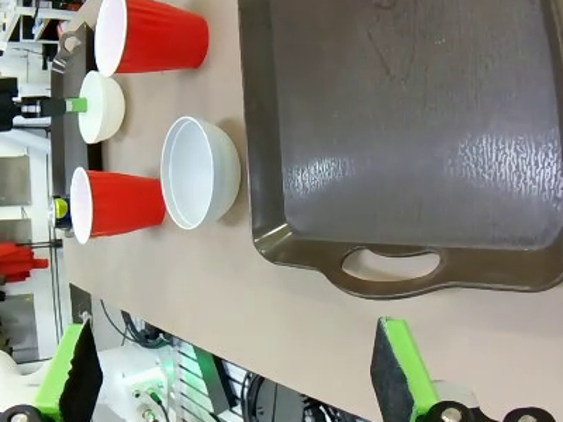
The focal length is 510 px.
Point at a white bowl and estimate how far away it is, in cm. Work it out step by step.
Position in the image: (100, 123)
Endpoints: (87, 107), (124, 107)
Size in the image = 124 - 87 = 37 px
Actual size ≈ 5.9 cm
Depth = focal length * actual size / size in the image = 510 * 5.9 / 37 = 81.3 cm
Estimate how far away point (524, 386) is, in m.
0.25
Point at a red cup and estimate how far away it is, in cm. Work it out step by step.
Position in the image: (144, 37)
Endpoints: (151, 0), (151, 71)
Size in the image = 71 - 0 = 71 px
Actual size ≈ 7.6 cm
Depth = focal length * actual size / size in the image = 510 * 7.6 / 71 = 54.6 cm
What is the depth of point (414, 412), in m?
0.10
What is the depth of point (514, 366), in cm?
26.1
